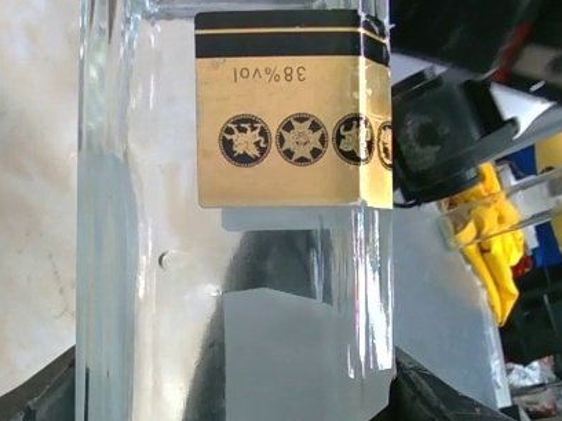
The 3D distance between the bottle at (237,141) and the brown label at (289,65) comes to 1.7 centimetres.
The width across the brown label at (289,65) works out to 3.7 centimetres.
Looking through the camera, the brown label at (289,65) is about 11.0 centimetres away.
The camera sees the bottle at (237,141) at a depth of 11.0 centimetres.
